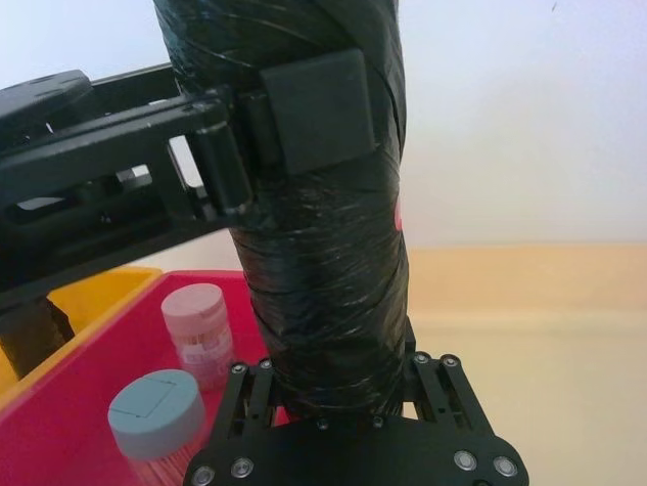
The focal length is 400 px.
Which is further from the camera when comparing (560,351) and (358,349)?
(560,351)

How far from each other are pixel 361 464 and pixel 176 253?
0.46 m

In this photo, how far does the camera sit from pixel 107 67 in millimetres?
426

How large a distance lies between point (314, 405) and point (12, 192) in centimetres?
9.6

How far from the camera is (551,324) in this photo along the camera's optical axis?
15.29 inches

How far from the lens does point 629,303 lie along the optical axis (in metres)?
0.38

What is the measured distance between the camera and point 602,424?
0.963ft

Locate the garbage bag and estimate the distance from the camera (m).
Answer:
[324, 275], 0.097 m

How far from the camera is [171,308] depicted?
12.87 inches

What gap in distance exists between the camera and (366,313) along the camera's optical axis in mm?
107

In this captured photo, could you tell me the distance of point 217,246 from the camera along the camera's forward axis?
19.49 inches

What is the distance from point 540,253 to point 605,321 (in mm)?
99

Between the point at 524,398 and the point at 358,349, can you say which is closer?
the point at 358,349

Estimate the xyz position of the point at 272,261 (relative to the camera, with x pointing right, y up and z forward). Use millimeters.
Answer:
(-12, -4, 96)

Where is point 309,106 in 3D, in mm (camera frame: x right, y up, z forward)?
(-3, 25, 75)

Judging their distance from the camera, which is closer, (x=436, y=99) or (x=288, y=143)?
(x=288, y=143)

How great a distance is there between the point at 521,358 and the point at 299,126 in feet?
1.17

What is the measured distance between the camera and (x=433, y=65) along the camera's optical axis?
13.75 inches
